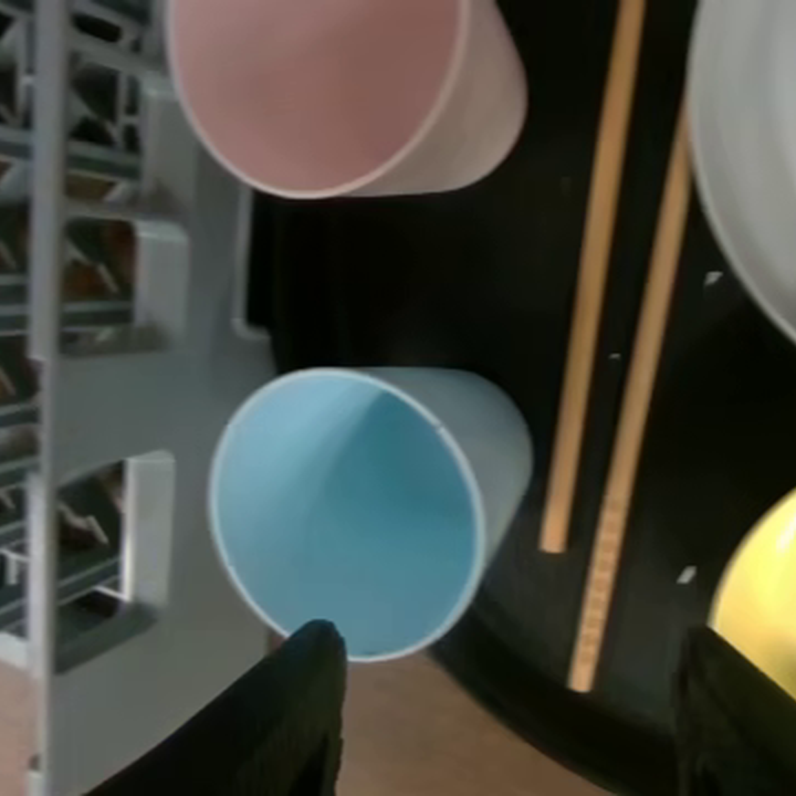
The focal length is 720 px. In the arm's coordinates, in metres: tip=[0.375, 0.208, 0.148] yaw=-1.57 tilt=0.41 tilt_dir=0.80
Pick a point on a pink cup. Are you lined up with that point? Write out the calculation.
Pink cup: pixel (350, 96)
Going straight down, the gripper lands at: (642, 440)
Gap right in the image ≈ -0.078 m
Gap up in the image ≈ 0.101 m
Image right, in the arm's axes = (cos(yaw), sin(yaw)) = (cos(-1.57), sin(-1.57)) = (0.001, -1.000)
Image up, in the arm's axes = (-sin(yaw), cos(yaw)) = (1.000, 0.001)
Move = gap right × image right + gap up × image up = -0.078 × (0.001, -1.000) + 0.101 × (1.000, 0.001) = (0.101, 0.078) m
New position = tip + move = (0.375, 0.208) + (0.101, 0.078) = (0.476, 0.286) m
Length of the move = √(0.101² + 0.078²) = 0.128 m
Lined up (within 0.02 m)? 0.128 ≥ 0.02, so no
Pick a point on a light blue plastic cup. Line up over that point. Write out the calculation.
Light blue plastic cup: pixel (370, 467)
Going straight down, the gripper lands at: (642, 440)
Gap right in the image ≈ -0.080 m
Gap up in the image ≈ -0.007 m
Image right, in the arm's axes = (cos(yaw), sin(yaw)) = (cos(-1.57), sin(-1.57)) = (0.001, -1.000)
Image up, in the arm's axes = (-sin(yaw), cos(yaw)) = (1.000, 0.001)
Move = gap right × image right + gap up × image up = -0.080 × (0.001, -1.000) + (-0.007) × (1.000, 0.001) = (-0.007, 0.080) m
New position = tip + move = (0.375, 0.208) + (-0.007, 0.080) = (0.368, 0.288) m
Length of the move = √((-0.007)² + 0.080²) = 0.080 m
Lined up before moving (within 0.02 m)? 0.080 ≥ 0.02, so no
